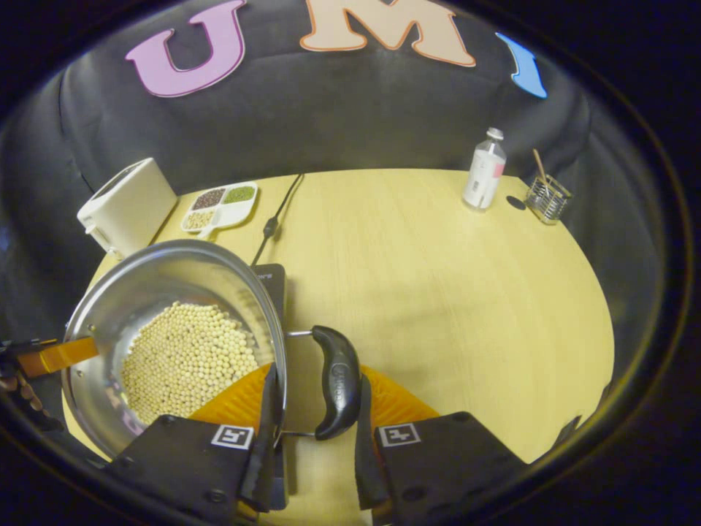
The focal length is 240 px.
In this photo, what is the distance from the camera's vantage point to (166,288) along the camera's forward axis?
19.3cm

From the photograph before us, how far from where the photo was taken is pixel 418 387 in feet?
0.738

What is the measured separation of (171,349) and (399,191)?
48.9 centimetres

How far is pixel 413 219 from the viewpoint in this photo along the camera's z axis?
0.405 meters

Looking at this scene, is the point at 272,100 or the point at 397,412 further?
the point at 272,100

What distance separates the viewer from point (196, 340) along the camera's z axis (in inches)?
7.11

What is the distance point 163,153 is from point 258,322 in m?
0.513

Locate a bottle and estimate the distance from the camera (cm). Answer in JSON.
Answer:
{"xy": [483, 172], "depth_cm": 35.4}

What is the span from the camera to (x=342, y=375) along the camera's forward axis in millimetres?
107

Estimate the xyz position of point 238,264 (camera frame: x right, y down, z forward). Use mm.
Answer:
(-81, 1, 155)

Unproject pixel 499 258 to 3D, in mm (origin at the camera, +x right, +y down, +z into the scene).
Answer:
(260, -9, 346)

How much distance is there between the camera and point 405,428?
6.5 centimetres

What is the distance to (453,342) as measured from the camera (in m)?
0.260

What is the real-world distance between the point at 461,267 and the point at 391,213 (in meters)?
0.166

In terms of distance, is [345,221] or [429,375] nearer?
[429,375]

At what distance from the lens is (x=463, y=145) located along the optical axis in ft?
1.530

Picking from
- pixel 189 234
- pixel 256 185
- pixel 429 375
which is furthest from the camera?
pixel 256 185

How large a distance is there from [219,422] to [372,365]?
20.7 cm
